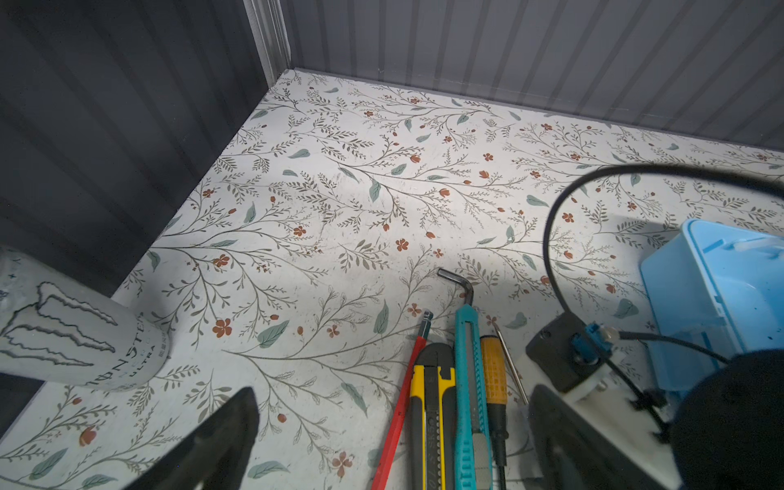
If we only count the gripper's forward direction, how far is the white can near (72, 337) from the fingertips?

About 74 mm.

How far laterally do the gripper fingers have to travel to be aligned with the white can near (72, 337)?

Left 203 mm.

